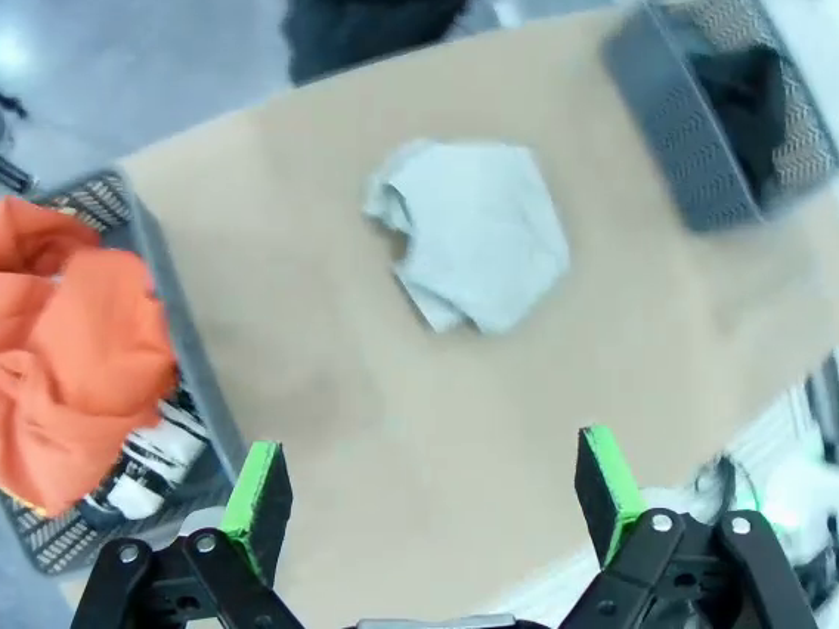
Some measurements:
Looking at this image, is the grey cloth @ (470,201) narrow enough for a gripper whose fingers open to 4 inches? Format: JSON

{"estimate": false}

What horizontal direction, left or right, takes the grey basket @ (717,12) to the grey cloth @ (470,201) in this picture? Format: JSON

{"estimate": "left"}

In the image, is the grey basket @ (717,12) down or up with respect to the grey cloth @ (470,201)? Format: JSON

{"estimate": "up"}

